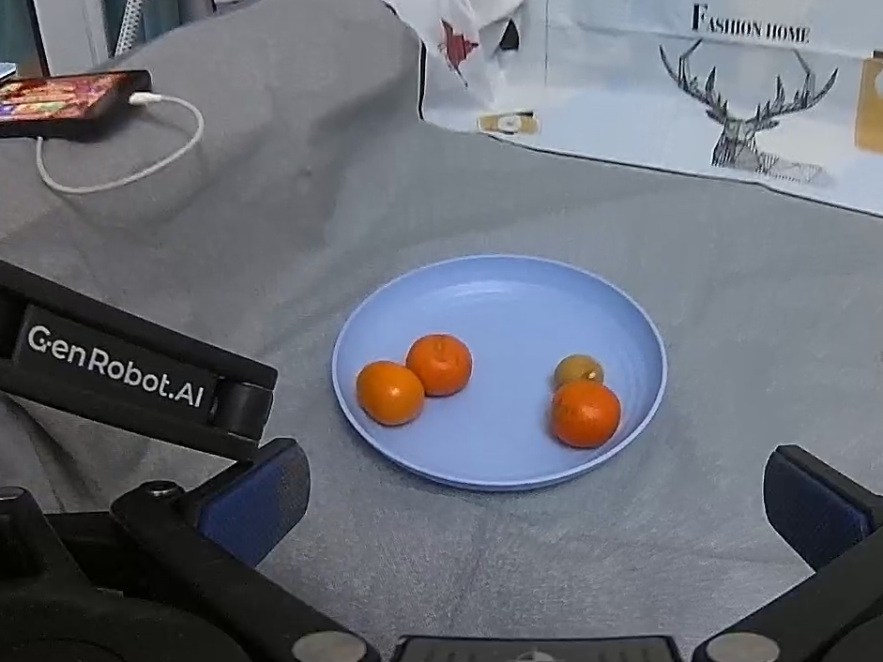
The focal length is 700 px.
**Could you work out how the light blue plate at x=521, y=315 must move to reach the orange fruit at x=583, y=408, in terms of the camera's left/right, up/down and forward/back? Report lengths in inches.**
Right: 1.4 in, then down: 1.8 in, then back: 3.6 in.

**Is the orange fruit at x=583, y=408 wider than what fits between fingers that open to 0.6 in? Write 1 for yes and 0 for no.**
1

